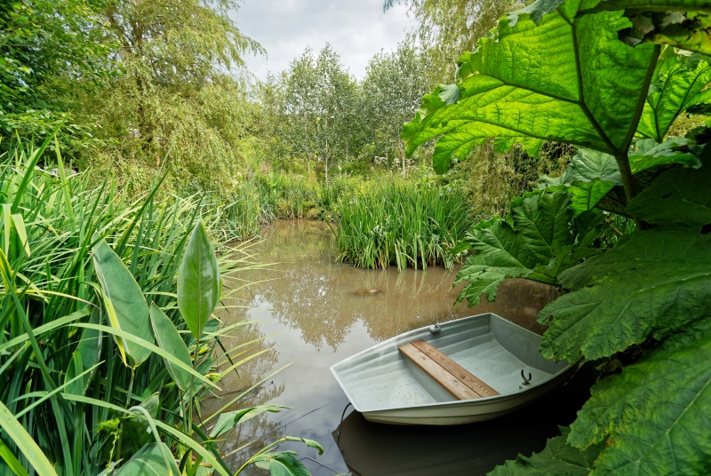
Lengthwise, the broad pointed leaf at column 123, row 303 comes in at around 0.4 metres.
